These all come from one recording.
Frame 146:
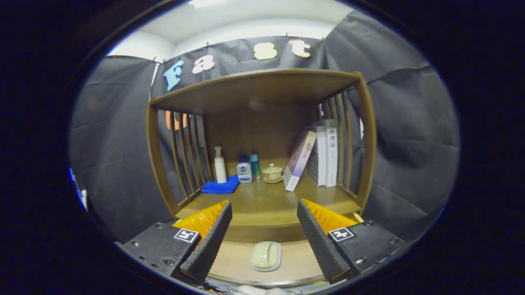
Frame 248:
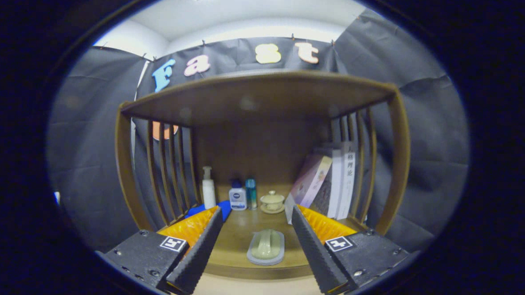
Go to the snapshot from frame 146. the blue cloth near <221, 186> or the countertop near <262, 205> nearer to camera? the countertop
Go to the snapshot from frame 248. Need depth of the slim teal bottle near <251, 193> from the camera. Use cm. 47.2 centimeters
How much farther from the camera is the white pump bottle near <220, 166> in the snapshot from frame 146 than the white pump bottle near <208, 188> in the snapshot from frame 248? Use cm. 9.3 centimeters
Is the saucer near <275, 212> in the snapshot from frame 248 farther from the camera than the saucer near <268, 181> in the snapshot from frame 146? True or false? false
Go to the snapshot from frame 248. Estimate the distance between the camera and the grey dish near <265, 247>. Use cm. 20.1 centimeters
